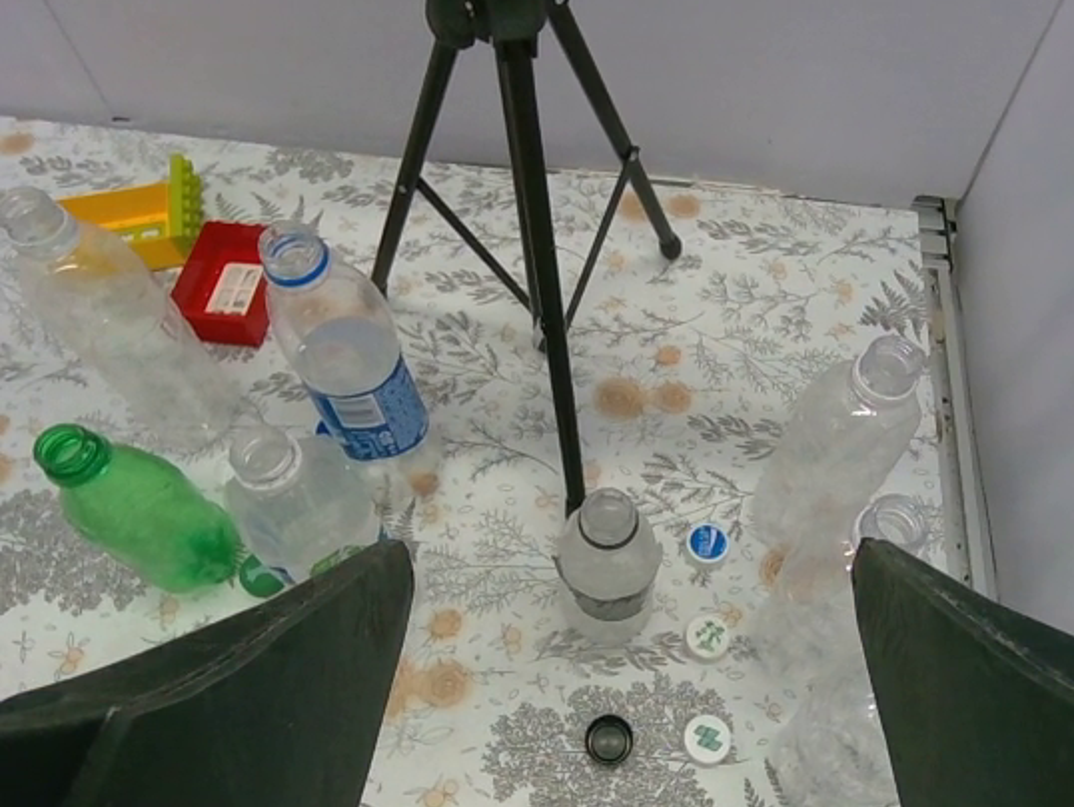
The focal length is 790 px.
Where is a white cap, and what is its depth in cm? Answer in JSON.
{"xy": [707, 738], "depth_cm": 47.6}
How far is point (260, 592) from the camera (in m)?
0.516
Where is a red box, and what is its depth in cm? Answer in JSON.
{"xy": [220, 292], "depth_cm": 63.2}
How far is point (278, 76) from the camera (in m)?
0.673
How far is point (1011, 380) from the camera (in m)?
0.589
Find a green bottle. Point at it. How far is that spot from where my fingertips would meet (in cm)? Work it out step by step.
Where the fingertips would meet: at (632, 557), depth ≈ 14.9 cm
Green bottle: at (130, 502), depth ≈ 42.1 cm
Forward = object depth - fingertip depth = 42.1 - 14.9 = 27.2 cm
Right of the fingertips ≈ -27.5 cm
Down from the fingertips ≈ 0.6 cm
Distance = sqrt(forward^2 + right^2 + down^2) = sqrt(27.2^2 + (-27.5)^2 + 0.6^2) = 38.7 cm
